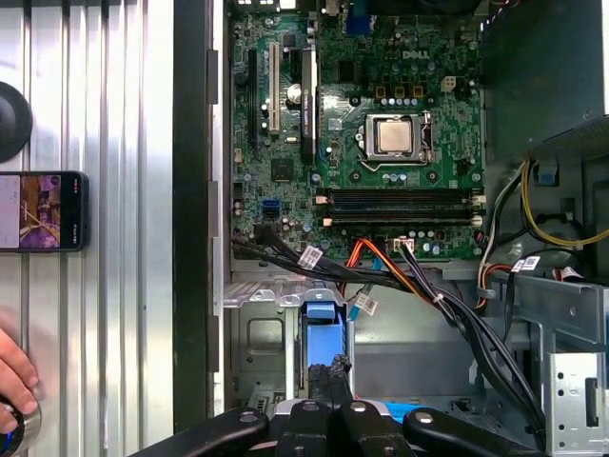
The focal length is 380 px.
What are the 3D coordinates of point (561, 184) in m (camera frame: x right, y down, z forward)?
(0.259, -0.049, 0.376)

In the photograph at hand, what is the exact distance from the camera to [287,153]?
364mm

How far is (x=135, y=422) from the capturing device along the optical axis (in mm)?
373

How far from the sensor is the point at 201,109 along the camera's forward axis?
209 millimetres

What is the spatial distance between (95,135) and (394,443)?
0.402m

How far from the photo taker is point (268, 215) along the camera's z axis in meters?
0.357

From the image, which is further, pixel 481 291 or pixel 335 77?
pixel 335 77

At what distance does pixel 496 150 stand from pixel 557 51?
103 mm

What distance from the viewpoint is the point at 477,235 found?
35.5cm

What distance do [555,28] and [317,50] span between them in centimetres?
17.5

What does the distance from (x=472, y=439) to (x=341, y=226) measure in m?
0.265

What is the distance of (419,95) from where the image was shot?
36.3 centimetres

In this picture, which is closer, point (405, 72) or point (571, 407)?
point (571, 407)

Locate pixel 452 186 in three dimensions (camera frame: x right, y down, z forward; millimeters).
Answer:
(144, -45, 365)

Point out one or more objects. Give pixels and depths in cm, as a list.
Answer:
- disk [322, 328]: 22.2 cm
- phone [43, 211]: 36.5 cm

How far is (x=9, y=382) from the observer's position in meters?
0.345

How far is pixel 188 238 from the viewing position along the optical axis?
0.207 meters

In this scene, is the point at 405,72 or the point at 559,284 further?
the point at 405,72
